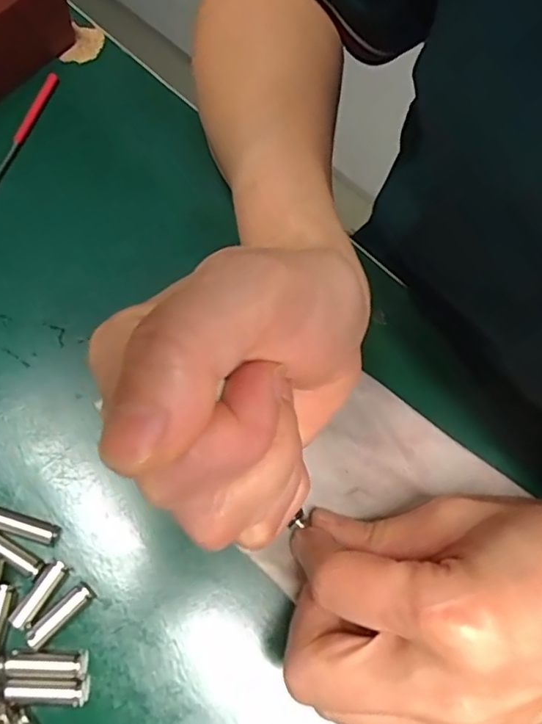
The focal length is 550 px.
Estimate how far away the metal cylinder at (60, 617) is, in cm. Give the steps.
Endpoints: (27, 646), (89, 587)
Actual size ≈ 3.0 cm
Apparent size = √((89 − 27)² + (646 − 587)²) = 86 px
Depth = focal length × actual size / apparent size = 550 × 3.0 / 86 = 19.2 cm
